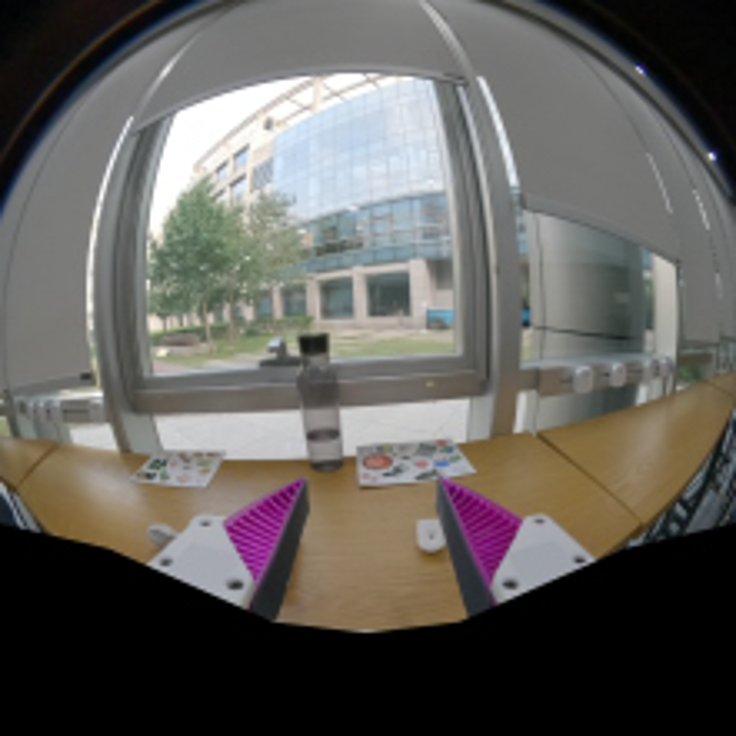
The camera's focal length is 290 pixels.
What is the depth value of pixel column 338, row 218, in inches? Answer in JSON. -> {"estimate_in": 23.2}
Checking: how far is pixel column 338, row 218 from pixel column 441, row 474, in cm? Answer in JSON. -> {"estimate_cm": 57.0}
